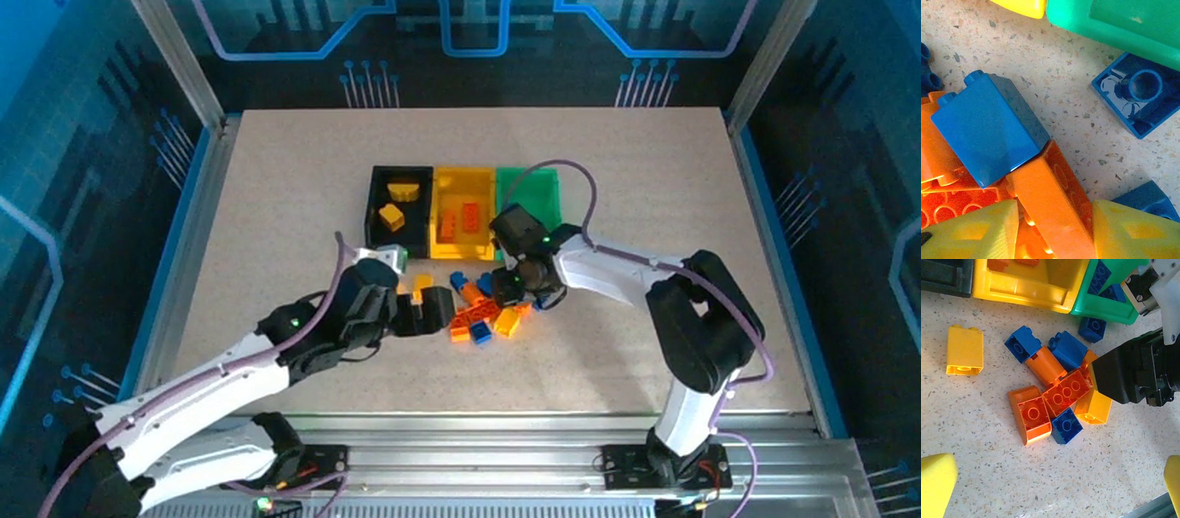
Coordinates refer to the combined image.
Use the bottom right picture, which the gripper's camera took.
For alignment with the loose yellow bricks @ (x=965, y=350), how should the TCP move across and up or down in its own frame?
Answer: Left by 0.089 meters / up by 0.015 meters
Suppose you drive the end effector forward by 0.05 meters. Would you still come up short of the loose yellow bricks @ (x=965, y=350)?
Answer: Yep
